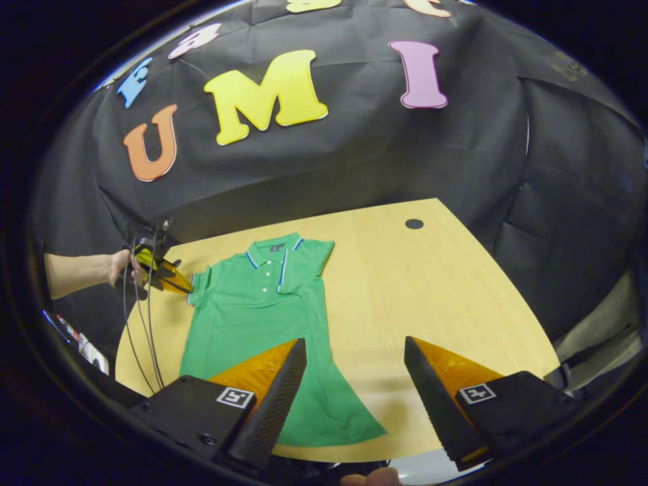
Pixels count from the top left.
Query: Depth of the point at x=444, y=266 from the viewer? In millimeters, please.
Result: 420 millimeters
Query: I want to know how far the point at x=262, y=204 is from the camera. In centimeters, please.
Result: 71.6 centimeters
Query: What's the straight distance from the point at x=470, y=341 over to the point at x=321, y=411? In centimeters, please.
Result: 27.3 centimeters
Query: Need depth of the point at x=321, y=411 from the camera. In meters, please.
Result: 0.233 meters
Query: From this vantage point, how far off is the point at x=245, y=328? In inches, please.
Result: 15.8 inches
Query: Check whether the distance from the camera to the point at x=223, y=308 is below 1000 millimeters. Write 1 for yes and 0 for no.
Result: 1
